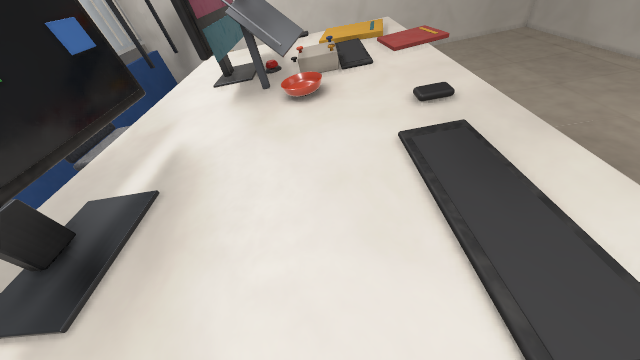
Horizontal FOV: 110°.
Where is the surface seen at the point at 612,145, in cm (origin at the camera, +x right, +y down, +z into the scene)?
(186.2, -22.0, 142.9)

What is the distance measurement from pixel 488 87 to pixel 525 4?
3.722m

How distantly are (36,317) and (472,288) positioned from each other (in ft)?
2.635

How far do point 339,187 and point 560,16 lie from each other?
405.3 cm

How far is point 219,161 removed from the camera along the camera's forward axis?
0.742 meters

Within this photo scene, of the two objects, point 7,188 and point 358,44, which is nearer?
point 7,188

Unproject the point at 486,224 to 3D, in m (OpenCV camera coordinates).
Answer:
(0.295, 0.079, 0.397)

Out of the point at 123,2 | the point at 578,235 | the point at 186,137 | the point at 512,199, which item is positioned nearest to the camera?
the point at 578,235

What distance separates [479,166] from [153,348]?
0.711 m

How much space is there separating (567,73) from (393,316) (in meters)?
3.089

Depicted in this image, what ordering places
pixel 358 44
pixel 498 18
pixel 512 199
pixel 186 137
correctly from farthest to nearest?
pixel 498 18
pixel 358 44
pixel 186 137
pixel 512 199

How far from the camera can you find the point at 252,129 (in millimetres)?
859

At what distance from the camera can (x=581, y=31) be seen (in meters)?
2.491

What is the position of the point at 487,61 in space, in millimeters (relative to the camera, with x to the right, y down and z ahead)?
(1945, -1376, 2606)

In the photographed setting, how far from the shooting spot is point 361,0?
2925 mm

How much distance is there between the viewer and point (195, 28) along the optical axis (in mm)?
963

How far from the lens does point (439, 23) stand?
3.120 meters

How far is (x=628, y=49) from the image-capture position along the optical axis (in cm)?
212.8

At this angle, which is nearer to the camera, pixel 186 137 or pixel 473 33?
pixel 186 137

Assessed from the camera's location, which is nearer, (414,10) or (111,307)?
(111,307)

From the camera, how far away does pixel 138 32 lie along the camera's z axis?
3.105 m

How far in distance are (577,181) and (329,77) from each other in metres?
0.944

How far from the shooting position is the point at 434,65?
968 mm
